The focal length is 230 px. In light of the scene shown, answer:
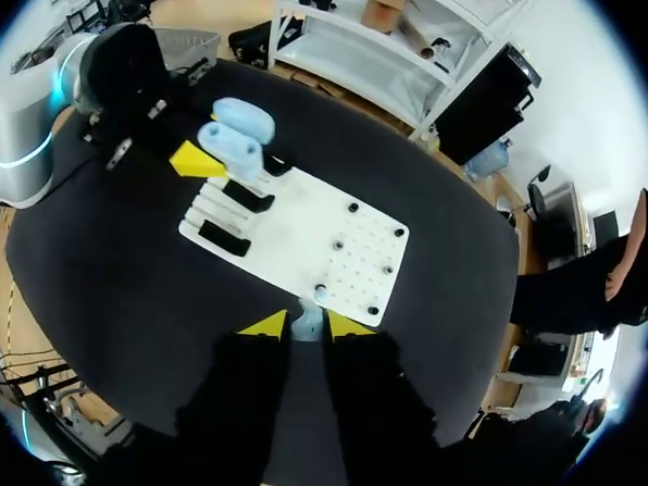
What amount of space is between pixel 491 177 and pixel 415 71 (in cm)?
109.8

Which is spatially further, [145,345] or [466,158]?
[466,158]

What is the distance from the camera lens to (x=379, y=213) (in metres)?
0.336

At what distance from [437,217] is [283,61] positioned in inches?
63.16

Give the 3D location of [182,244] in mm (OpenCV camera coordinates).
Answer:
(-183, 4, 257)

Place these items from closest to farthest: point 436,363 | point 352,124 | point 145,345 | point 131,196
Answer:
point 145,345 < point 131,196 < point 436,363 < point 352,124

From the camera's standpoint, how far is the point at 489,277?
0.390 meters

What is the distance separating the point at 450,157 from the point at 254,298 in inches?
67.37

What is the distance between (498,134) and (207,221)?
64.44 inches

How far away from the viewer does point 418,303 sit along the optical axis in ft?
1.083

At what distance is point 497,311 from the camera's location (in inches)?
15.00

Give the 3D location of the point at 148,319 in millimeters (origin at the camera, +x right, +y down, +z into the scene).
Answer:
(-227, 104, 224)

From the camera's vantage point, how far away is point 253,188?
293 mm

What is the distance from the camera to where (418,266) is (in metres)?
0.343

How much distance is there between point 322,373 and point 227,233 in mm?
218

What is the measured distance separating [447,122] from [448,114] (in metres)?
0.057

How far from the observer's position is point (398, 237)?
0.337 m

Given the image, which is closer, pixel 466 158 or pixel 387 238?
pixel 387 238

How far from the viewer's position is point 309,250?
297 millimetres

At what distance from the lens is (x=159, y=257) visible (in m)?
0.245

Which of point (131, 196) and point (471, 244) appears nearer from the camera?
point (131, 196)

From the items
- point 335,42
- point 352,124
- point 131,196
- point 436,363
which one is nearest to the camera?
point 131,196

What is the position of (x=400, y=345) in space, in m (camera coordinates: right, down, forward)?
(0.116, 0.155, 0.309)
